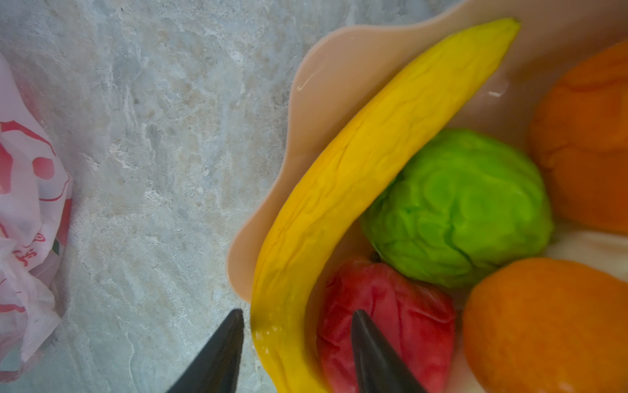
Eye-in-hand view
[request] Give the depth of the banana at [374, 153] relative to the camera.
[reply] approximately 76 mm
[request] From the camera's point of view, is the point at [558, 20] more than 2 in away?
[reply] yes
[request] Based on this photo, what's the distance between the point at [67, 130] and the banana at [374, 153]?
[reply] approximately 288 mm
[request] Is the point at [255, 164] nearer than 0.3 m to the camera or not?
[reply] yes
